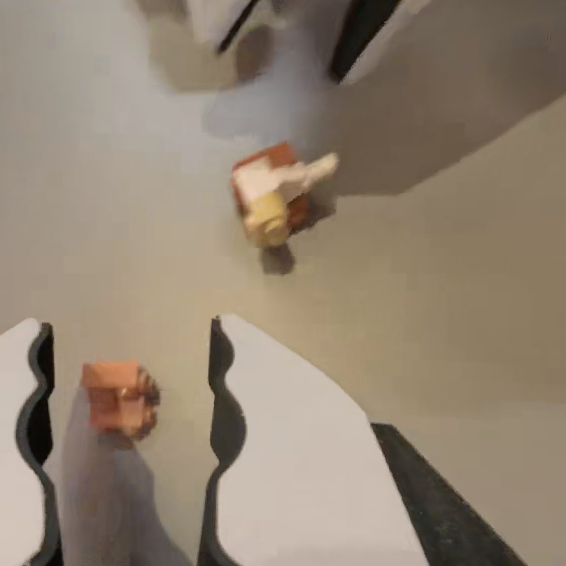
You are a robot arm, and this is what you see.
distance from camera to point (387,543)? Answer: 75 mm
Camera-to-point (411,559) range? Answer: 73 mm
What is the Euclidean distance between point (168,185) and point (387,543)? Answer: 134 mm
Depth reading at point (513,24)? Answer: 194 mm
